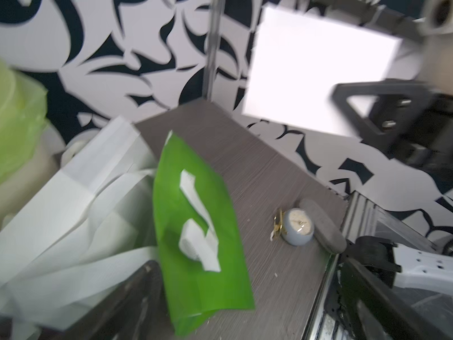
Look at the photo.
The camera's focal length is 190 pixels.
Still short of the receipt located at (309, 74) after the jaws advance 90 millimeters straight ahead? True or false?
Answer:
True
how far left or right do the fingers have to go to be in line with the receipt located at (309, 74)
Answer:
Right by 5.8 centimeters
